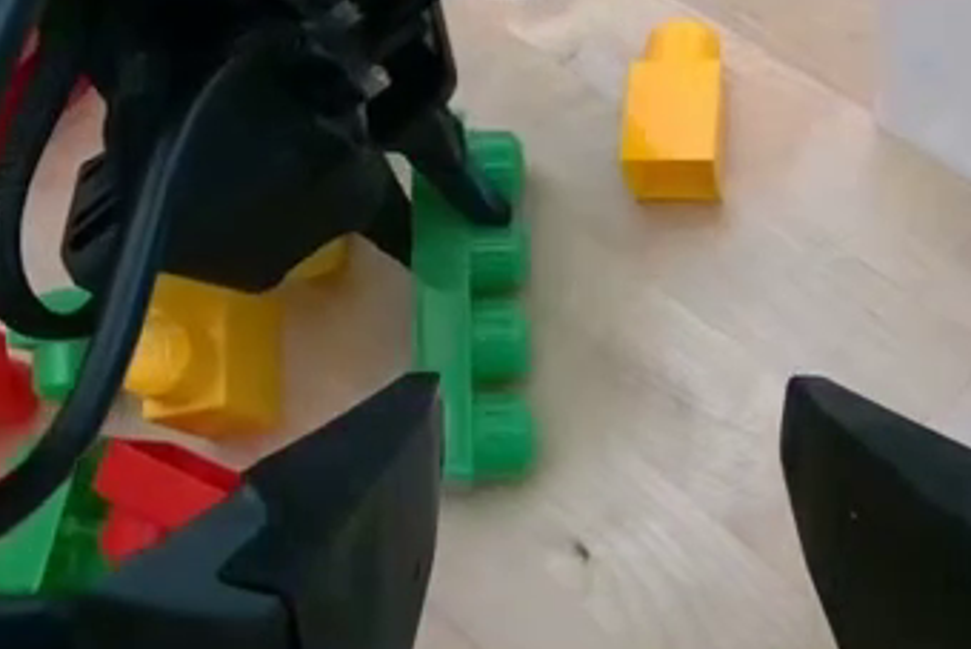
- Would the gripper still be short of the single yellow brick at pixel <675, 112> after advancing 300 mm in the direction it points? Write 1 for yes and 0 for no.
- 0
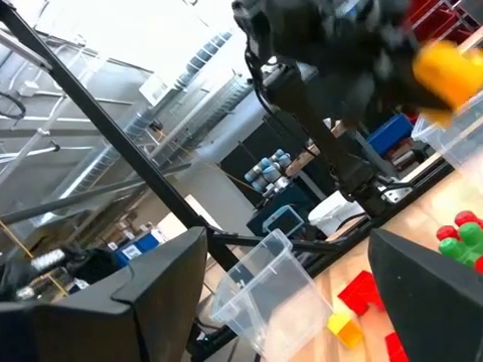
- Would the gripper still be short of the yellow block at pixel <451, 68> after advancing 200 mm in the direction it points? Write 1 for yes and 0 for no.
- 1
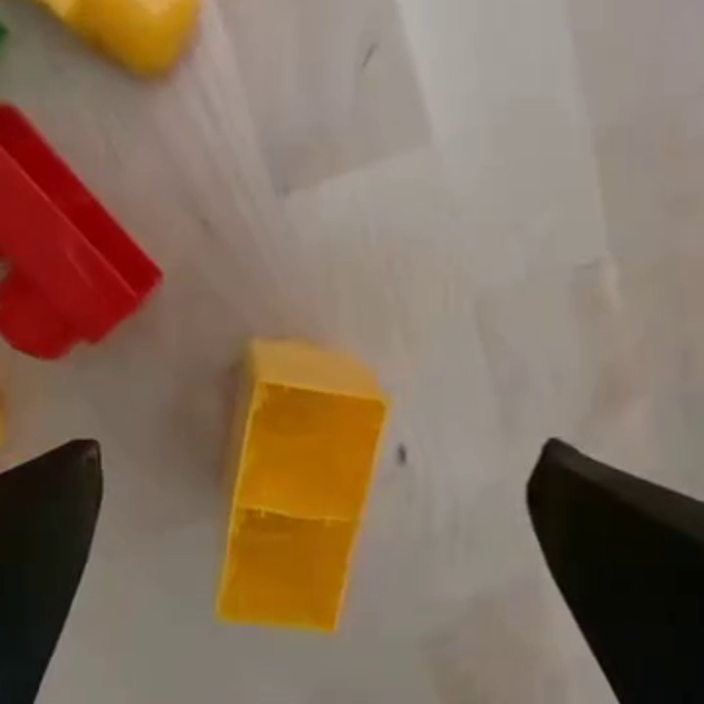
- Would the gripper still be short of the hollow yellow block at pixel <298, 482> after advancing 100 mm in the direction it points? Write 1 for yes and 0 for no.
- 0
